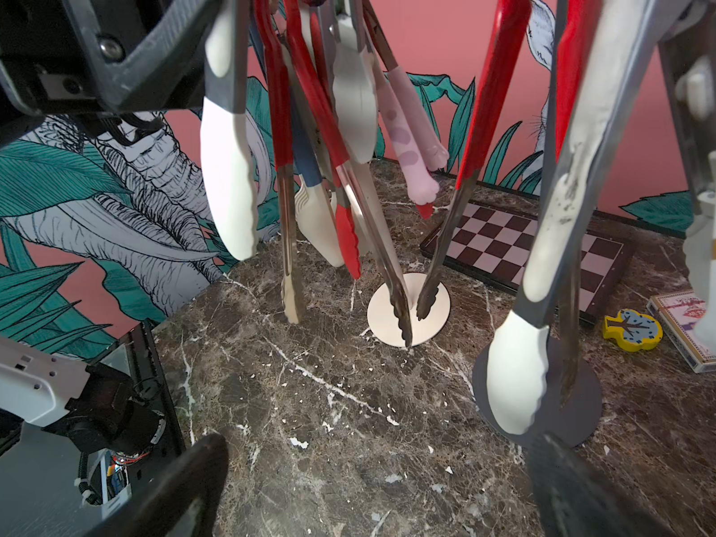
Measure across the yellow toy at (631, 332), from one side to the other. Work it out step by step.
Real size ≈ 5.0 cm
Edge pixels: (625, 350), (638, 312)
Size in pixels = √((638 - 625)² + (350 - 312)²) = 40 px
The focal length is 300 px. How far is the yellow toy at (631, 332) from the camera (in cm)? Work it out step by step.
Distance = focal length × real size / size in pixels = 300 × 5.0 / 40 = 37.5 cm
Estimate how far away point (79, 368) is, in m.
0.402
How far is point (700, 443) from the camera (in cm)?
29.8
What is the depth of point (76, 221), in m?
0.569
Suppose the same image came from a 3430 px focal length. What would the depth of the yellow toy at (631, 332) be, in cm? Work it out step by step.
Distance = focal length × real size / size in pixels = 3430 × 5.0 / 40 = 428.8 cm
